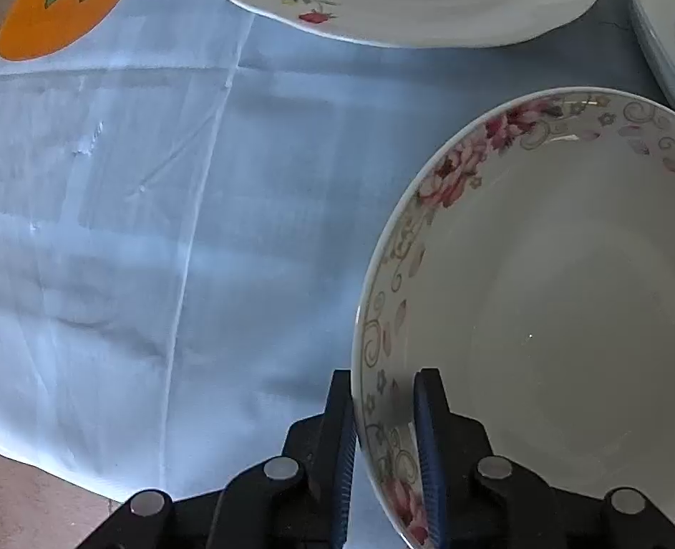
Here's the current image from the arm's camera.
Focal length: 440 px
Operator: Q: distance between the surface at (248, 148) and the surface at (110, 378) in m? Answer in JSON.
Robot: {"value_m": 0.095}
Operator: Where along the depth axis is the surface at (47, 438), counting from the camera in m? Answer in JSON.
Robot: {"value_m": 0.139}
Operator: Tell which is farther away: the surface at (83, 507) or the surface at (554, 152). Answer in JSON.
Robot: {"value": "surface at (83, 507)"}
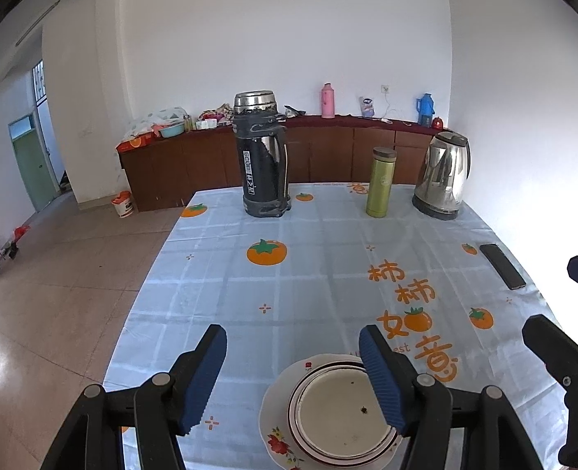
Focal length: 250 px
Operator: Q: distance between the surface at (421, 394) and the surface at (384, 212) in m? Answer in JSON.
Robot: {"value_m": 0.652}
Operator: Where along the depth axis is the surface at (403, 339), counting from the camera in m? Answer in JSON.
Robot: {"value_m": 0.360}
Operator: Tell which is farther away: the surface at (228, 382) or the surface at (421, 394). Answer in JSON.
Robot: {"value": "surface at (228, 382)"}
